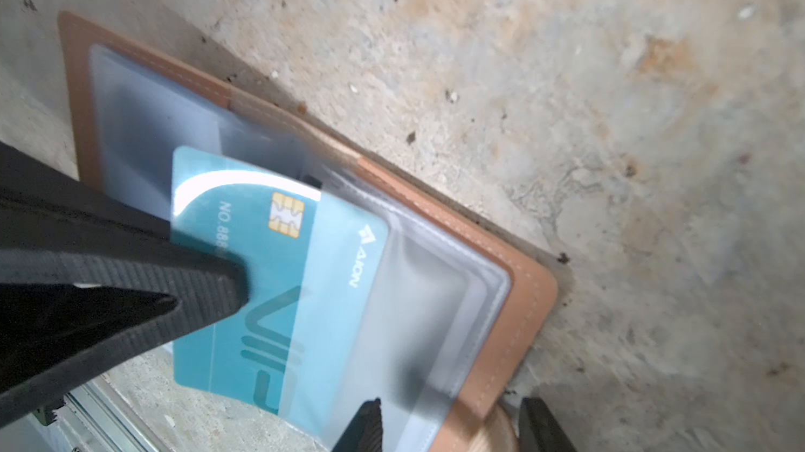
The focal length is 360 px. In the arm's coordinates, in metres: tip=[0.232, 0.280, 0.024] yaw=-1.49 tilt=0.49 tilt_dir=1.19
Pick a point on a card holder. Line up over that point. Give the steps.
Card holder: at (462, 298)
Where the gripper would land: (459, 400)
Gap right in the picture ≈ 0.001 m
Gap up in the picture ≈ 0.029 m
Picture right, in the arm's axes = (cos(yaw), sin(yaw)) = (cos(-1.49), sin(-1.49)) = (0.081, -0.997)
Picture up, in the arm's axes = (-sin(yaw), cos(yaw)) = (0.997, 0.081)
Move = gap right × picture right + gap up × picture up = 0.001 × (0.081, -0.997) + 0.029 × (0.997, 0.081) = (0.029, 0.001) m
Goal = tip + move = (0.232, 0.280) + (0.029, 0.001) = (0.261, 0.281) m
Length of the move = √(0.029² + 0.001²) = 0.029 m
Lined up already (within 0.02 m)? 0.029 ≥ 0.02, so no
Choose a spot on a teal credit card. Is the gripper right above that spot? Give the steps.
Teal credit card: at (308, 244)
Where the gripper would land: (459, 400)
Gap right in the picture ≈ -0.042 m
Gap up in the picture ≈ 0.040 m
Picture right, in the arm's axes = (cos(yaw), sin(yaw)) = (cos(-1.49), sin(-1.49)) = (0.081, -0.997)
Picture up, in the arm's axes = (-sin(yaw), cos(yaw)) = (0.997, 0.081)
Move = gap right × picture right + gap up × picture up = -0.042 × (0.081, -0.997) + 0.040 × (0.997, 0.081) = (0.036, 0.045) m
Goal = tip + move = (0.232, 0.280) + (0.036, 0.045) = (0.268, 0.325) m
Length of the move = √(0.036² + 0.045²) = 0.058 m
Lined up (within 0.02 m)? 0.058 ≥ 0.02, so no
